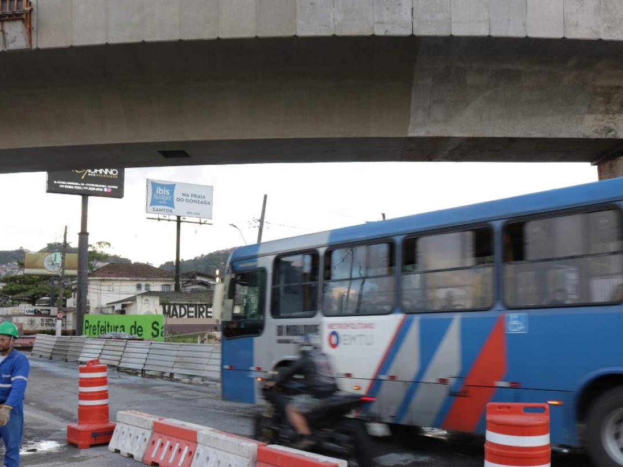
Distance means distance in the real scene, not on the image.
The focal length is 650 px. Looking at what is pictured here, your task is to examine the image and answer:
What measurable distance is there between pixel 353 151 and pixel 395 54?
2594 mm

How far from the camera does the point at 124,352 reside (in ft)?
81.0

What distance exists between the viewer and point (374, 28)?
457 inches

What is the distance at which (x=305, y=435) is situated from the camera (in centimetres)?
739

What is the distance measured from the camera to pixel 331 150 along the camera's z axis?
1416cm

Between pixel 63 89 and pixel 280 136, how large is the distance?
15.1 ft

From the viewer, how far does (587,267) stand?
7.24m

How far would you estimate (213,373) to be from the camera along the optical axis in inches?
773

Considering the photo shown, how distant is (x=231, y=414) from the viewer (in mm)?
12736

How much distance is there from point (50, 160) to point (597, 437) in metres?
12.8

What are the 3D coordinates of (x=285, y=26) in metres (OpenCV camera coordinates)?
(-0.47, -3.73, 11.74)

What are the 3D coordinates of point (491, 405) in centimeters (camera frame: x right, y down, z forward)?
(143, 137, 514)

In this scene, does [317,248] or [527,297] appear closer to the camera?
[527,297]

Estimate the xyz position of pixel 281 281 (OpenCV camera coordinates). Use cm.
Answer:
(-54, 87, 1162)

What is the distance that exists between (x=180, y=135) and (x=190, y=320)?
44968 millimetres

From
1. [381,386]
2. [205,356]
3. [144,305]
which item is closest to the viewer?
[381,386]

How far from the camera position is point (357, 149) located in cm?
1403

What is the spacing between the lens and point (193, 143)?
1372cm

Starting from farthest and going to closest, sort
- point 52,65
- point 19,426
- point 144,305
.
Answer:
point 144,305, point 52,65, point 19,426

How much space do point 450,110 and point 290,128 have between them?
321 cm

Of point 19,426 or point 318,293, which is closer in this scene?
point 19,426

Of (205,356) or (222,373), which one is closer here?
(222,373)

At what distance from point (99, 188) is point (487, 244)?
147ft
